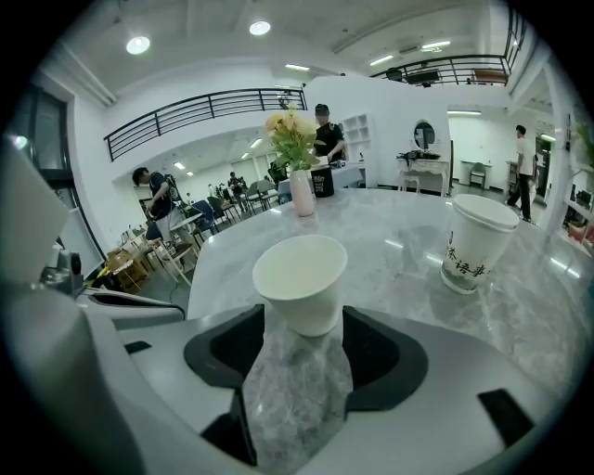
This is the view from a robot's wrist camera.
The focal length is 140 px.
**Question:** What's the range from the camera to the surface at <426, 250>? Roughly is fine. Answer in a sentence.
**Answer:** The range from the camera to the surface at <426, 250> is 0.17 metres.

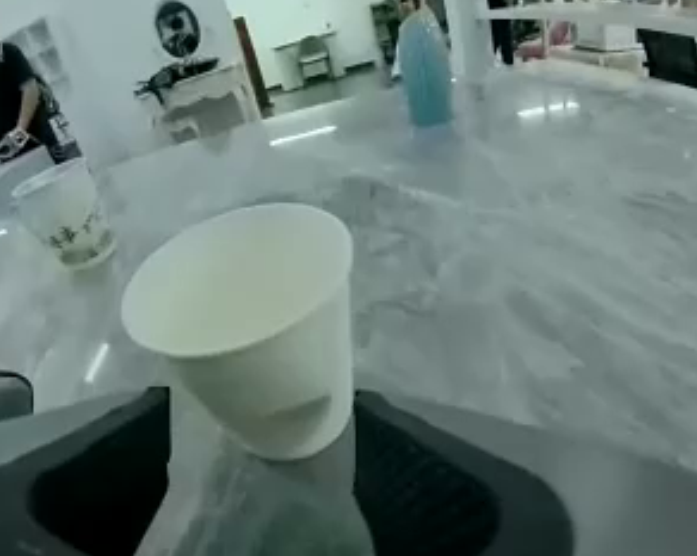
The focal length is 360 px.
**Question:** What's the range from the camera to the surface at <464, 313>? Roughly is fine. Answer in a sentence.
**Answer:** The range from the camera to the surface at <464, 313> is 0.18 metres.

